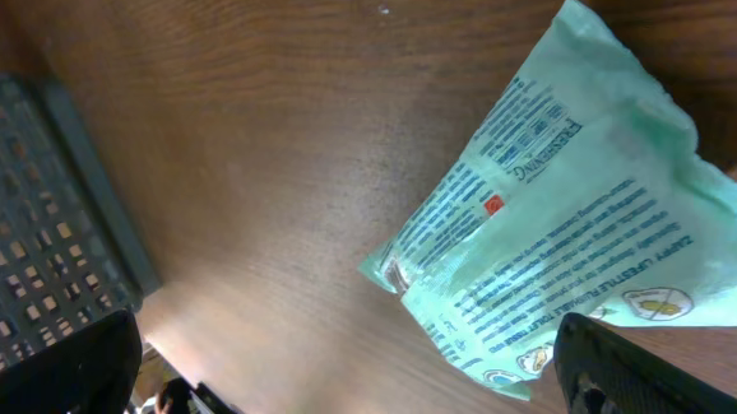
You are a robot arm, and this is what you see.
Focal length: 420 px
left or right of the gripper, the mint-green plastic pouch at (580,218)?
right
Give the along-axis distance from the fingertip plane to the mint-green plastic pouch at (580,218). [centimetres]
about 1.2 centimetres
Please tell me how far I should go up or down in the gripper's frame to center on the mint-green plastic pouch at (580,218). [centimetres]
up: 2.4 centimetres
